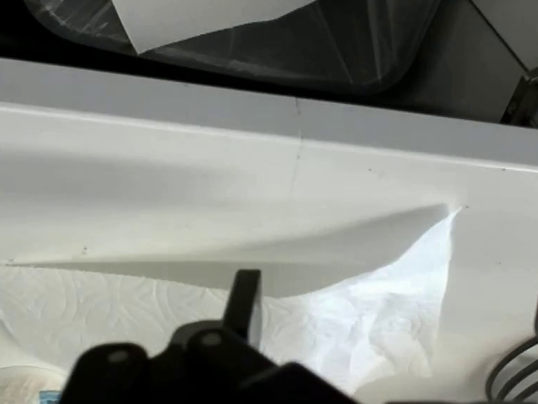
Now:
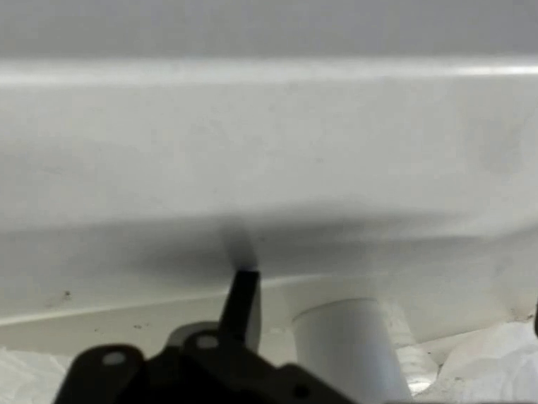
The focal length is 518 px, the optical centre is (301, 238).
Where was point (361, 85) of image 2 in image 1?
[214, 138]
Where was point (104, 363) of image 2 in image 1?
on the gripper
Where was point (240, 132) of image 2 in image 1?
[168, 154]
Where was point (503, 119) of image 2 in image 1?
[284, 165]
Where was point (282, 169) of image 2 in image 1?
[189, 178]
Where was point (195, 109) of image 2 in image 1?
[150, 139]
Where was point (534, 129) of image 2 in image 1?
[303, 174]
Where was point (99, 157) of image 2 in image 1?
[112, 157]
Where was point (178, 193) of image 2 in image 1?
[143, 184]
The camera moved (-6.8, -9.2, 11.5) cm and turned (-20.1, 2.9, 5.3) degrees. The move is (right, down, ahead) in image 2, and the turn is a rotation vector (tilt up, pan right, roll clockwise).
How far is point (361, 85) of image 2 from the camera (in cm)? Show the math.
In image 1: (214, 138)
Lens distortion: small
Corrected for the turn = (214, 138) rotated by (20.1, -2.9, -5.3) degrees = (152, -64)
Disparity in x = 152 - 361 = -209 px
Pixels from centre = 152 - 301 = -149 px
Depth = (focal length × move right - pixels from centre × move ahead) / disparity = (518 × (-6.8) - (-149) × 11.5) / (-209) = (-3522.4 - (-1713.5)) / (-209) = -1808.9 / (-209) = 8.7 cm
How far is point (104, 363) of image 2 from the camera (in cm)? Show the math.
In image 1: it moves with the camera, so can't triangulate
Depth by eye ≈ 10.5 cm
